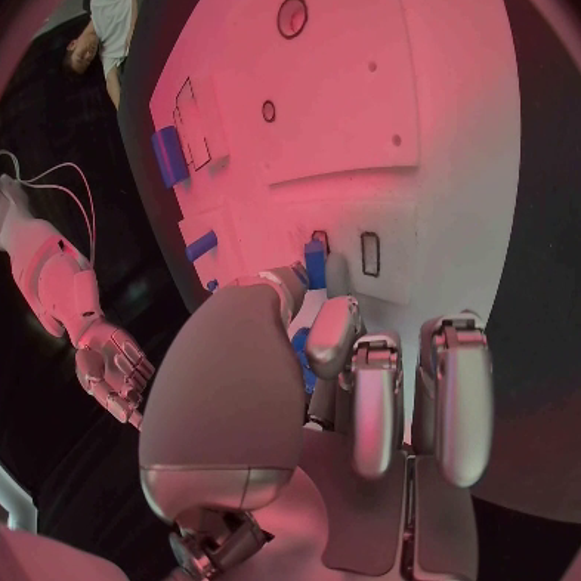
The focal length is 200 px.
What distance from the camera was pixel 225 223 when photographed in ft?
0.724

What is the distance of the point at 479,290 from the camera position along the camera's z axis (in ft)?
0.272

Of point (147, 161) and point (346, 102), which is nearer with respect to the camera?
point (346, 102)

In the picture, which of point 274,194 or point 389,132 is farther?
point 274,194

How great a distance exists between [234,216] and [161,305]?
1152 mm

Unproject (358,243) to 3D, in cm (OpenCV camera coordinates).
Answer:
(4.3, -2.5, 12.4)

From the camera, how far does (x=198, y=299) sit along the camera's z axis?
47.6 centimetres

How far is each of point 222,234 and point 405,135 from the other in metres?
0.207

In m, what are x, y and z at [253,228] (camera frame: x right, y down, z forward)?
(-0.037, -0.050, 0.198)

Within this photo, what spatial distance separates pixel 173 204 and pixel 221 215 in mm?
185

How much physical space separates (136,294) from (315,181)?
1239 millimetres

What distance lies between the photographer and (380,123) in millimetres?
81

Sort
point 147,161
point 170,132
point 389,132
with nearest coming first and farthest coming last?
point 389,132, point 170,132, point 147,161

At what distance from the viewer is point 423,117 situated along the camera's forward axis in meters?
0.069

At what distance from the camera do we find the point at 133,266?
90.5cm

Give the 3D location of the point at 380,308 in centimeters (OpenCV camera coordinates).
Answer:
(6.7, 1.0, 14.1)

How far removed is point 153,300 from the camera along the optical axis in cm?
104.7

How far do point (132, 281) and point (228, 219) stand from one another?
3.544ft

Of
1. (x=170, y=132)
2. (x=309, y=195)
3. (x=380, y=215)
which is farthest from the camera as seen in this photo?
(x=170, y=132)

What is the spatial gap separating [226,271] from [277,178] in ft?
0.487

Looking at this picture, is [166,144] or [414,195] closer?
[414,195]

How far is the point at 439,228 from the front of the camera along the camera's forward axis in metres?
0.088

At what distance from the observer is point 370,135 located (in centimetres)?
8.7
